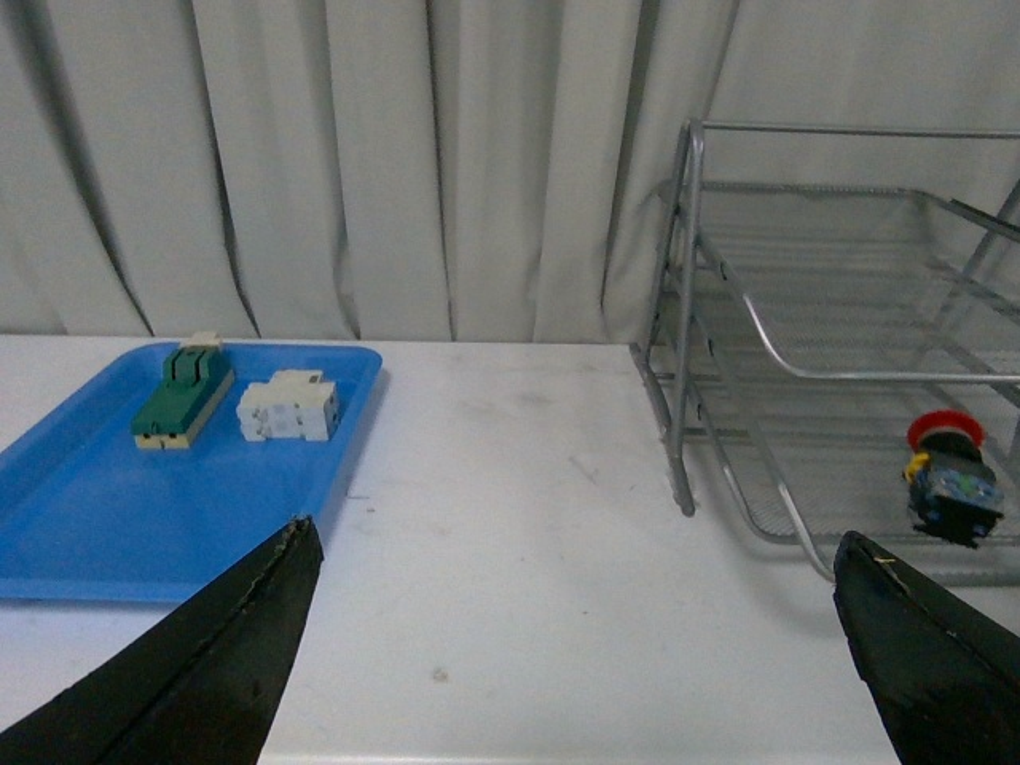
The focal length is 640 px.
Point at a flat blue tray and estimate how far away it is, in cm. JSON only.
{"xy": [80, 512], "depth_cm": 49.6}
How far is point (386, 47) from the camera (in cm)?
56.0
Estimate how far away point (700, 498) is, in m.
0.520
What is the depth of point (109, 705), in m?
0.062
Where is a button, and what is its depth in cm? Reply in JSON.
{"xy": [952, 478], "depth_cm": 39.2}
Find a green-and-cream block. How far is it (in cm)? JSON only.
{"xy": [180, 396], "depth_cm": 58.4}
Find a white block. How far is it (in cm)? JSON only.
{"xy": [286, 405], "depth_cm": 56.1}
